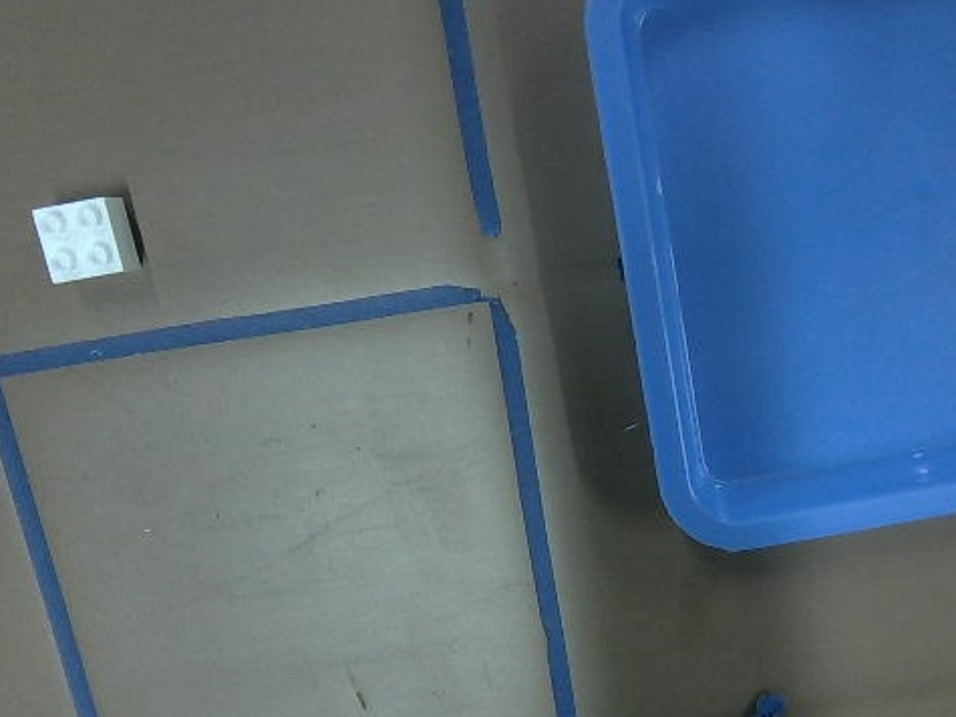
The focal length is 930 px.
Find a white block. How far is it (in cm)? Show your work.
Location: (85, 234)
Edges: (79, 202), (93, 275)
Apparent span = sqrt((93 - 79)^2 + (275 - 202)^2) = 74 px
Real span ≈ 3.1 cm
Depth = focal length * real span / apparent span = 930 * 3.1 / 74 = 39.0 cm
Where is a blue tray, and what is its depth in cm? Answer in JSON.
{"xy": [908, 170], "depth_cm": 41.7}
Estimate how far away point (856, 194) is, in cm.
41.9
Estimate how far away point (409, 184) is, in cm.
41.7
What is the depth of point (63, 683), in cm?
47.0
